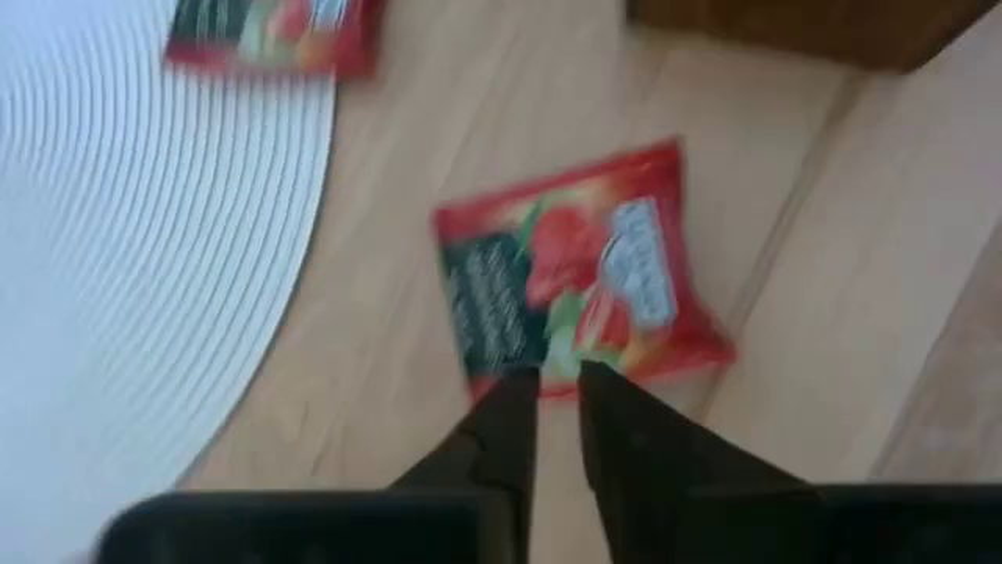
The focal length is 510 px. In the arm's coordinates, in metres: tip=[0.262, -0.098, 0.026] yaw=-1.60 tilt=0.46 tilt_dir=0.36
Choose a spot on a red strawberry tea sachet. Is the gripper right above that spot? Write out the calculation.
Red strawberry tea sachet: pixel (565, 263)
Where the gripper would land: (563, 364)
Offset right in the image ≈ 0.001 m
Offset up in the image ≈ 0.027 m
Image right, in the arm's axes = (cos(yaw), sin(yaw)) = (cos(-1.60), sin(-1.60)) = (-0.029, -1.000)
Image up, in the arm's axes = (-sin(yaw), cos(yaw)) = (1.000, -0.029)
Move = offset right × image right + offset up × image up = 0.001 × (-0.029, -1.000) + 0.027 × (1.000, -0.029) = (0.027, -0.002) m
New position = tip + move = (0.262, -0.098) + (0.027, -0.002) = (0.289, -0.100) m
Distance to move = √(0.027² + (-0.002)²) = 0.027 m
Lined up (within 0.02 m)? 0.027 ≥ 0.02, so no
